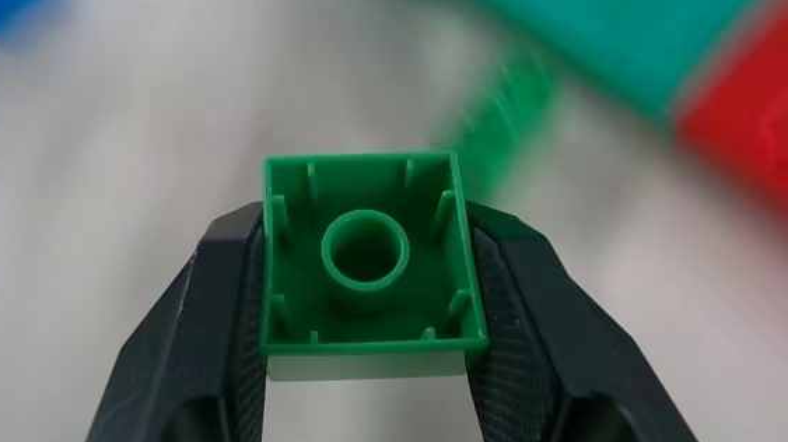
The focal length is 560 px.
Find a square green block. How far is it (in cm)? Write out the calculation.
Pixel: (373, 294)
Endpoints: (368, 155), (375, 376)
Apparent size = √((375 − 368)² + (376 − 155)²) = 221 px
Actual size ≈ 3.3 cm
Distance from the camera = focal length × actual size / apparent size = 560 × 3.3 / 221 = 8.4 cm
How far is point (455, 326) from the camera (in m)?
0.082
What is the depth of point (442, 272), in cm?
8.7
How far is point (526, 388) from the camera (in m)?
0.063
